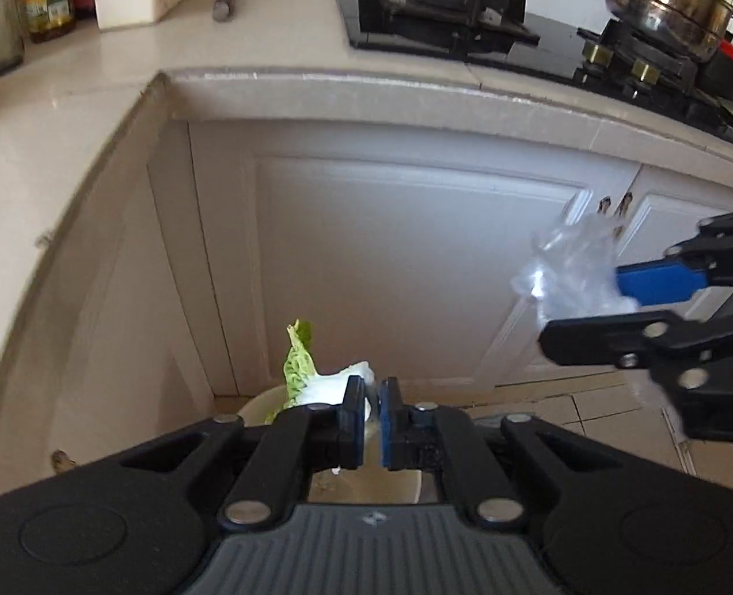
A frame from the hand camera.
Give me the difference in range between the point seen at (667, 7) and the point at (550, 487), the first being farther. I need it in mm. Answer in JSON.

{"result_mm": 409}

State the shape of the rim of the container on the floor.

The container's rim is round.

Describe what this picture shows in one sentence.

A black gripper holds a leafy green and white piece of vegetable above a pale round container on a kitchen floor, while another gripper at the right holds a clear plastic bag.

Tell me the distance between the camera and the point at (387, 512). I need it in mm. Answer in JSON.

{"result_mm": 61}

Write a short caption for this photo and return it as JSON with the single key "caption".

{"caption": "Robot grippers handling a vegetable leaf and a plastic bag in a kitchen"}

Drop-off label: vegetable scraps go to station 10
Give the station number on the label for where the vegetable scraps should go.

Station 10

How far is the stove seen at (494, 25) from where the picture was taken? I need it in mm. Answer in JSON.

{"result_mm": 494}

